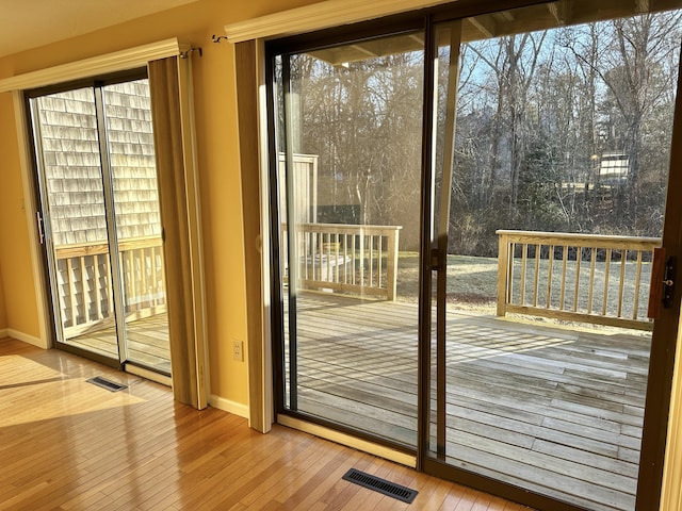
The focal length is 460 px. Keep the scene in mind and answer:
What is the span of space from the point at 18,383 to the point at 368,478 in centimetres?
271

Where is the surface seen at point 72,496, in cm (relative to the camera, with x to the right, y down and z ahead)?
(-124, 111, 212)

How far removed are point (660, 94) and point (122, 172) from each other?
324 cm

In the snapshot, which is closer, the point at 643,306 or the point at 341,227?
the point at 643,306

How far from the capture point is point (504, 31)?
6.22 feet

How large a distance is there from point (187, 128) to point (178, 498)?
195 centimetres

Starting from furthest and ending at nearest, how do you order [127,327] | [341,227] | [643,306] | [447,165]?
[127,327] > [341,227] > [447,165] > [643,306]

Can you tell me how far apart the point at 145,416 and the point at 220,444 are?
0.62 meters

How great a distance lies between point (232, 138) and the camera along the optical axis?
260cm

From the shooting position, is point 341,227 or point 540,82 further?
point 341,227

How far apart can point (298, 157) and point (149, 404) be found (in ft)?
6.17

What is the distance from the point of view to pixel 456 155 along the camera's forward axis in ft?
6.75

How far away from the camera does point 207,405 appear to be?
2979 mm

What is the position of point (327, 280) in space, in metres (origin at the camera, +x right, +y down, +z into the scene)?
(-0.07, 0.14, 2.54)

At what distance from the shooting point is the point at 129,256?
11.7 feet

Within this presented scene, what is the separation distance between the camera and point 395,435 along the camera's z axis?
2402mm

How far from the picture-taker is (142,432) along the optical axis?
266 cm

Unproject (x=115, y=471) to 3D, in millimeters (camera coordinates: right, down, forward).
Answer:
(-1133, 1085, 2312)

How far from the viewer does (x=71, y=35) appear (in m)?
3.21

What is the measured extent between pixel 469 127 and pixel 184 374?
227 cm

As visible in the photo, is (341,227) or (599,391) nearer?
(599,391)

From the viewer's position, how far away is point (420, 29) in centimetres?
205

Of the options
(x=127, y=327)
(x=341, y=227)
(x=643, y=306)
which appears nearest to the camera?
(x=643, y=306)
